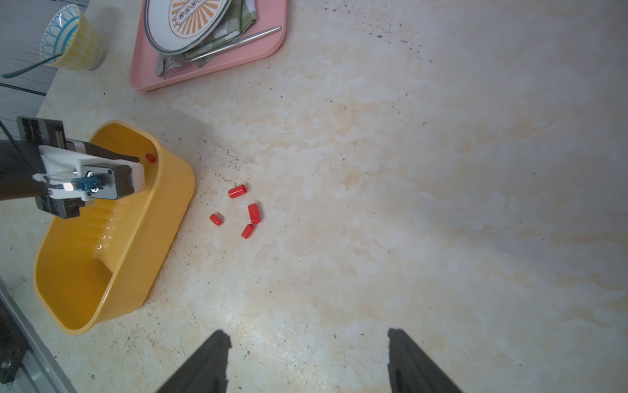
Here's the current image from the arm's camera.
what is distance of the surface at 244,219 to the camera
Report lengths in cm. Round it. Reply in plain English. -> The camera is separated from the surface at 244,219 by 29 cm.
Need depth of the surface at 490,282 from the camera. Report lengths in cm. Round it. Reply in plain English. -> The surface at 490,282 lies at roughly 20 cm from the camera.
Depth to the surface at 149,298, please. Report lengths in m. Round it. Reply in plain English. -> The surface at 149,298 sits 0.32 m from the camera.
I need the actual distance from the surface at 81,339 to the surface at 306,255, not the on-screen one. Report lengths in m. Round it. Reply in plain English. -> Straight-line distance, the surface at 81,339 to the surface at 306,255: 0.40 m.
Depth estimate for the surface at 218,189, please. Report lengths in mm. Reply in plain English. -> The surface at 218,189 appears at a camera distance of 309 mm.
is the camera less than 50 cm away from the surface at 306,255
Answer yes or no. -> yes
